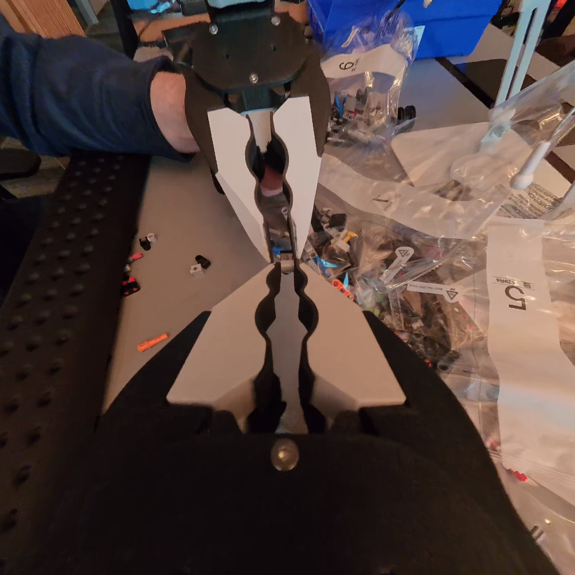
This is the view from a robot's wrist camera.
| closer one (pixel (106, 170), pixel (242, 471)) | pixel (242, 471) |
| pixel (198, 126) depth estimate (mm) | 152 |
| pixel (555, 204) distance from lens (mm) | 221 |
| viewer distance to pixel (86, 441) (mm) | 167 |
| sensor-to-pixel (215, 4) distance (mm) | 149 |
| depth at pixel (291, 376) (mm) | 193 |
